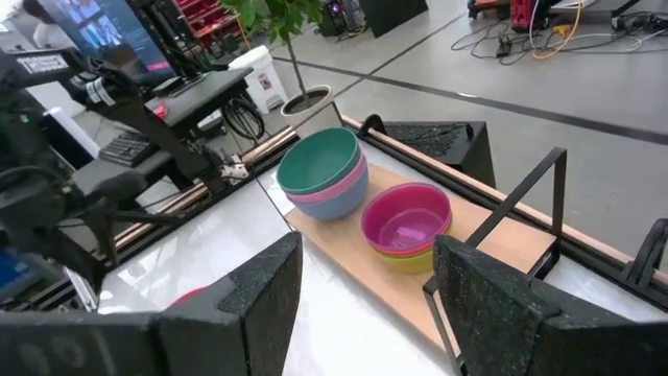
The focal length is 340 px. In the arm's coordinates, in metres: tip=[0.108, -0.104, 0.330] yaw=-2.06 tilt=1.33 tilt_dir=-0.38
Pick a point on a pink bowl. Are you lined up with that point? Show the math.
Pink bowl: at (332, 191)
Going straight down, the gripper lands: below the image
Offset right in the image ≈ -0.106 m
Offset up in the image ≈ 0.337 m
Image right, in the arm's axes = (cos(yaw), sin(yaw)) = (cos(-2.06), sin(-2.06)) = (-0.470, -0.883)
Image up, in the arm's axes = (-sin(yaw), cos(yaw)) = (0.883, -0.470)
Move = offset right × image right + offset up × image up = -0.106 × (-0.470, -0.883) + 0.337 × (0.883, -0.470) = (0.347, -0.065) m
Goal = tip + move = (0.108, -0.104) + (0.347, -0.065) = (0.455, -0.169) m
Distance to move = √(0.347² + (-0.065)²) = 0.353 m
Lined up (within 0.02 m)? 0.353 ≥ 0.02, so no
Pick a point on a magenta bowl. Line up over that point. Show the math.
Magenta bowl: at (407, 215)
Going straight down, the gripper lands: below the image
Offset right in the image ≈ -0.011 m
Offset up in the image ≈ 0.301 m
Image right, in the arm's axes = (cos(yaw), sin(yaw)) = (cos(-2.06), sin(-2.06)) = (-0.470, -0.883)
Image up, in the arm's axes = (-sin(yaw), cos(yaw)) = (0.883, -0.470)
Move = offset right × image right + offset up × image up = -0.011 × (-0.470, -0.883) + 0.301 × (0.883, -0.470) = (0.271, -0.132) m
Goal = tip + move = (0.108, -0.104) + (0.271, -0.132) = (0.379, -0.236) m
Distance to move = √(0.271² + (-0.132)²) = 0.301 m
Lined up to begin with (within 0.02 m)? 0.301 ≥ 0.02, so no
